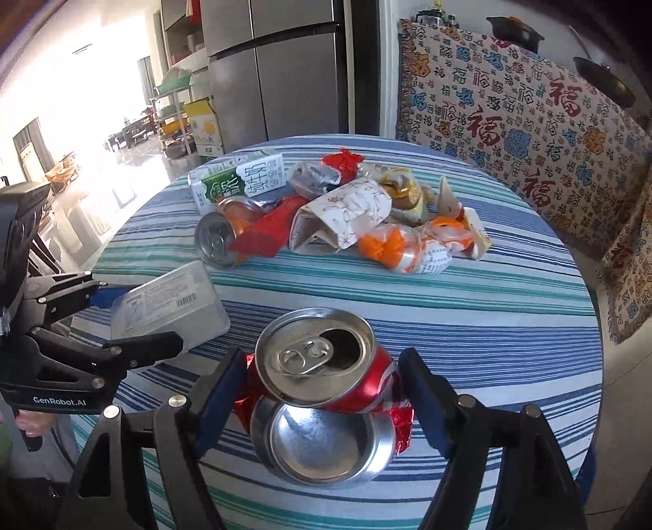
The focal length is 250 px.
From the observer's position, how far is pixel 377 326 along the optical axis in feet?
0.617

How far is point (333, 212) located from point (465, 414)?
16.8 centimetres

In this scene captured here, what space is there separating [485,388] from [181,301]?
22.1cm

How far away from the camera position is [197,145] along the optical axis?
5.053 feet

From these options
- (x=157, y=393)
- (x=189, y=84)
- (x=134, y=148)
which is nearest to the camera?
(x=157, y=393)

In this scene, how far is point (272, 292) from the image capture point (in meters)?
0.212

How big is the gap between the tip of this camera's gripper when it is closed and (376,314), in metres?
0.077

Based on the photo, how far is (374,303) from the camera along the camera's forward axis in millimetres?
201

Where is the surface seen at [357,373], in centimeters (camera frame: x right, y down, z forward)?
(1.3, 3.6, 9.3)

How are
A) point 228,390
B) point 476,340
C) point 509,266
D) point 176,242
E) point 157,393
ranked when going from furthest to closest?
point 176,242 > point 509,266 > point 476,340 > point 157,393 > point 228,390

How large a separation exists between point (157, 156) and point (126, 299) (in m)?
3.354

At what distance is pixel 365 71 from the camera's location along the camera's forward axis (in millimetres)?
622

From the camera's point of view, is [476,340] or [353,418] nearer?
[353,418]

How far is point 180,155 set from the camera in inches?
66.63

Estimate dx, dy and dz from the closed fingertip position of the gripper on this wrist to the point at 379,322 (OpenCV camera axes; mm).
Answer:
(42, -4, 61)

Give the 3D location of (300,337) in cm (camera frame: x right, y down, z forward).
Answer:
(-1.0, 2.5, 10.9)

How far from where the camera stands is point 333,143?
0.440m

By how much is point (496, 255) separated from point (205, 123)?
5.874ft

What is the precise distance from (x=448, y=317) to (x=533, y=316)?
10.2cm

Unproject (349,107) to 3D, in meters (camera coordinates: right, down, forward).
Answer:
(0.092, -0.638, 0.765)

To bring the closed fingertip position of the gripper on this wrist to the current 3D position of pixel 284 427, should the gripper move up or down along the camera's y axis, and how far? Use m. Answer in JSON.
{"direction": "down", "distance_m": 0.025}

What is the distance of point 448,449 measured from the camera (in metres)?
0.059

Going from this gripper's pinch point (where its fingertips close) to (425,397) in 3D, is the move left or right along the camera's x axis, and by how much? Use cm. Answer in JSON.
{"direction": "right", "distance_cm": 3.7}

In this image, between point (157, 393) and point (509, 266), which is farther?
point (509, 266)

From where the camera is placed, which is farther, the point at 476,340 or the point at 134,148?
the point at 134,148

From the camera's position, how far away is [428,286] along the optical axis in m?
0.210

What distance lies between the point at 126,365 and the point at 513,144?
3.099 feet
